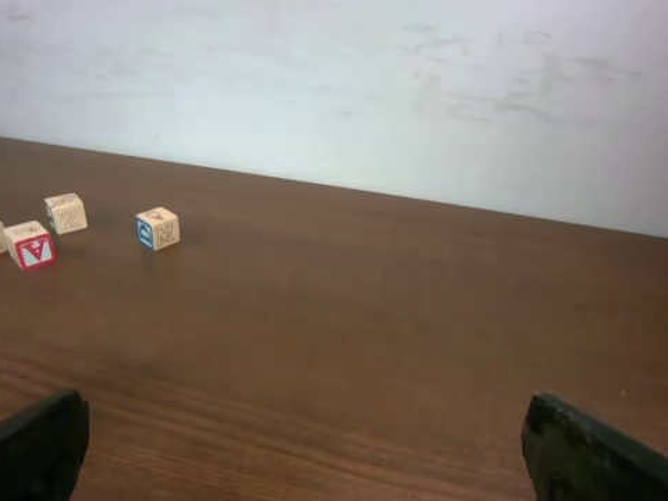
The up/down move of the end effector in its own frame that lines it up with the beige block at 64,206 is 0.078 m down.
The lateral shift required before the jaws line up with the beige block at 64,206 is 0.244 m left.
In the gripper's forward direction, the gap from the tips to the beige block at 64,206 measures 0.357 m.
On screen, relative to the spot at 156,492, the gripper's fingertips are higher.
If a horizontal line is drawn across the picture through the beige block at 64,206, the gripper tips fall below it.
